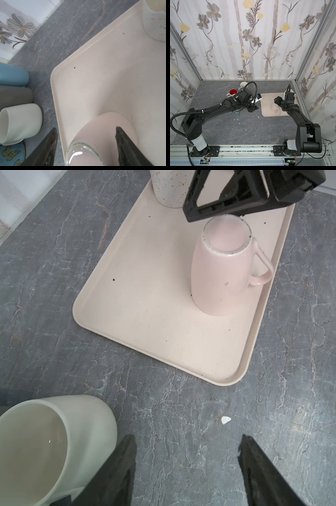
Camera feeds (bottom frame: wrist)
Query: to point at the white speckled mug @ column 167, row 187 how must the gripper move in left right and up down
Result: Left 3.3 centimeters and up 15.5 centimeters.
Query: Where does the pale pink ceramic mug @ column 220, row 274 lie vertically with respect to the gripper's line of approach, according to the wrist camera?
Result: Up 5.1 centimeters.
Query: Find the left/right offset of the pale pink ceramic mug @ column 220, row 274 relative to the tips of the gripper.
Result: Right 3.7 centimeters.
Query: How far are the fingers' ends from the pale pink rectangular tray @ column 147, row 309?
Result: Approximately 22.2 centimeters.
